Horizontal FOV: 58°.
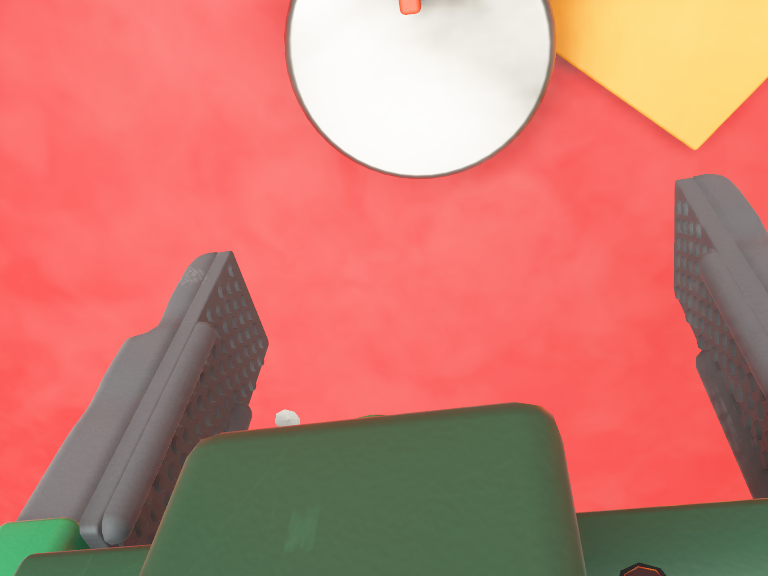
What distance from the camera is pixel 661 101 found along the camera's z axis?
32.0 cm

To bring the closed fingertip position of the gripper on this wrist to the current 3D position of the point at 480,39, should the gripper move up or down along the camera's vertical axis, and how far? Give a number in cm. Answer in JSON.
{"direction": "up", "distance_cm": 9.3}

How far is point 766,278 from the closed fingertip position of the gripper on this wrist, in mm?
66

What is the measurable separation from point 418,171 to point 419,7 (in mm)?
72

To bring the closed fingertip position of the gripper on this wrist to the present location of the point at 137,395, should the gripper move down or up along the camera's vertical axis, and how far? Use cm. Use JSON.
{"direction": "down", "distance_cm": 2.3}

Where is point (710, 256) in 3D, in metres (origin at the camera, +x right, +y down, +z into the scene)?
(0.055, -0.005, 0.118)

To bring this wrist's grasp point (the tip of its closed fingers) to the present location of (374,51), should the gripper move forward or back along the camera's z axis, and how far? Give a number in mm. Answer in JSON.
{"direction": "forward", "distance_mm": 124}

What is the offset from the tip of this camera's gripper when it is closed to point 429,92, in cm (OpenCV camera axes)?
(0.4, -7.6, 13.1)

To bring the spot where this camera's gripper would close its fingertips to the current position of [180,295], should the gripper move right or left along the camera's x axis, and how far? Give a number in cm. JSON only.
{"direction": "left", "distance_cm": 5.7}

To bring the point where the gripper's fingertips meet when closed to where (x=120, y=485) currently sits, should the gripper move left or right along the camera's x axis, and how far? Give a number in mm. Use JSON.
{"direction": "left", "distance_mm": 54}

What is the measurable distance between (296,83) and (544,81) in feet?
0.333

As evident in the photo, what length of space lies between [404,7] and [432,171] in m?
0.073

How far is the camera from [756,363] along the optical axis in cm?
9.8

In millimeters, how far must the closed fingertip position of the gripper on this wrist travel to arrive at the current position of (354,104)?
158

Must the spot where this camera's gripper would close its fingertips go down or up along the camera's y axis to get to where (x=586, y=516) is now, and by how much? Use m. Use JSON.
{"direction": "down", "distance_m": 0.027}

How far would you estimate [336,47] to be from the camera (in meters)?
0.281

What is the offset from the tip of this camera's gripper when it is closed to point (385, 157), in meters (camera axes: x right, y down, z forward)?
(-0.014, -0.053, 0.150)

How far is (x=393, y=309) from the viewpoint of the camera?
41.0 centimetres

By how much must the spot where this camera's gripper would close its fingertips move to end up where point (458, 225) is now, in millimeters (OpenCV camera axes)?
(25, -29, 217)

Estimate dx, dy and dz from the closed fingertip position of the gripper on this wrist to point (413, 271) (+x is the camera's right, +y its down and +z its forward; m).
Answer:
(0.002, -0.005, 0.236)
